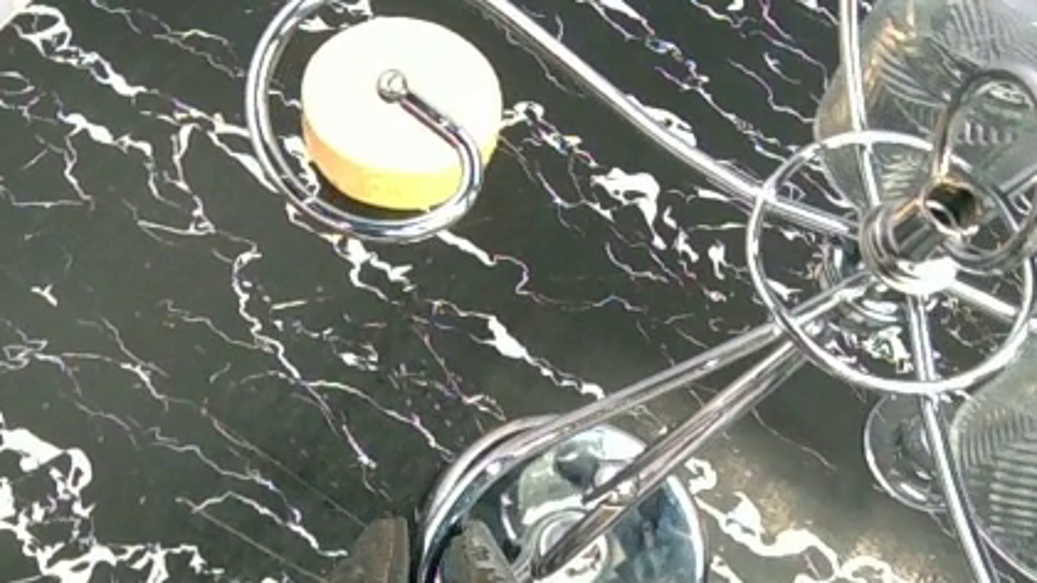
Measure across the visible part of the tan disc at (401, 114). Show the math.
Actual size ≈ 10.6 cm
Edge pixels: (304, 114), (499, 114)
Apparent size = 499 - 304 = 195 px
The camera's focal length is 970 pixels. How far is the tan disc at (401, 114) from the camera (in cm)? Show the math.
Depth = focal length · actual size / apparent size = 970 · 10.6 / 195 = 52.7 cm
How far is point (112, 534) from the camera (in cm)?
47.3
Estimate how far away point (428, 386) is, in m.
0.513
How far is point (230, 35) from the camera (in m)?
0.570
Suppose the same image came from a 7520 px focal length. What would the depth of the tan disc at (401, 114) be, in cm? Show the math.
Depth = focal length · actual size / apparent size = 7520 · 10.6 / 195 = 408.8 cm
